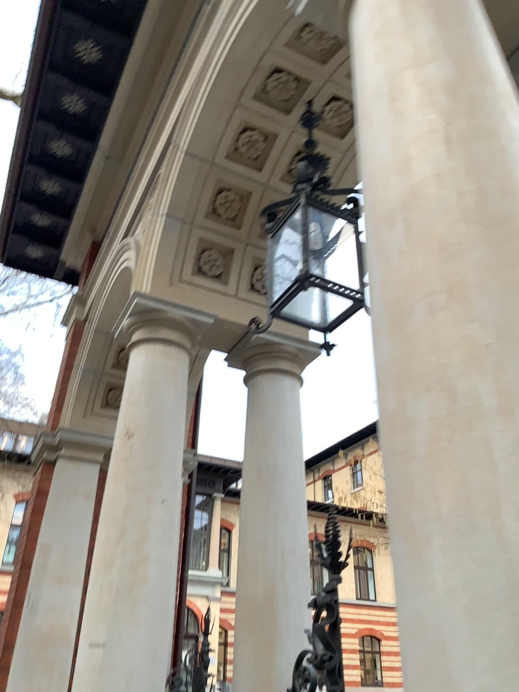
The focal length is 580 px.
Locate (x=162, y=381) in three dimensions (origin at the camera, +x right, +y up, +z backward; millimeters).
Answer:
(-503, -221, -3010)

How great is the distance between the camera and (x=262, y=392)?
3.31 metres

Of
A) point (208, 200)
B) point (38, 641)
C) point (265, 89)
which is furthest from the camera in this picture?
point (38, 641)

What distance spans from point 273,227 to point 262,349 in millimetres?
907

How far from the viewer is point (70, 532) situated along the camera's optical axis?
452 cm

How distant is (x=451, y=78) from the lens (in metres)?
1.18

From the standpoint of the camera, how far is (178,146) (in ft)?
11.0

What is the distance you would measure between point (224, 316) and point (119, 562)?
1465 mm

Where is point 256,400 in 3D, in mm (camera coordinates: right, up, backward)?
(-9, -351, -3305)

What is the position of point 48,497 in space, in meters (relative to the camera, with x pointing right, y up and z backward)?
(-1.70, -1.28, -4.65)

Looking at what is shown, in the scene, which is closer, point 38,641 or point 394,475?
point 394,475

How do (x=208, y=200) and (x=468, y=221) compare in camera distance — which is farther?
(x=208, y=200)

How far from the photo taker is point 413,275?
0.98 metres

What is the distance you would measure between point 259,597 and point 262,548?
22cm

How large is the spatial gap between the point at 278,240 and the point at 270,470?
122 cm

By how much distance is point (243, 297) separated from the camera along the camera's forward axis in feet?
11.5

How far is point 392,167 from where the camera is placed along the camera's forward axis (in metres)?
1.16

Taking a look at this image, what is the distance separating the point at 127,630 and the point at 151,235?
2117mm

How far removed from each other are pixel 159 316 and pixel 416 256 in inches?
93.4

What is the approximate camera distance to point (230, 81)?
3.11 meters

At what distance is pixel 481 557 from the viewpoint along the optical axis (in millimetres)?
725

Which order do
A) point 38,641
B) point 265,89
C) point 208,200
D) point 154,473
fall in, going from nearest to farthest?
point 154,473
point 265,89
point 208,200
point 38,641

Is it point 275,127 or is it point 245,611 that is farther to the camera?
point 275,127
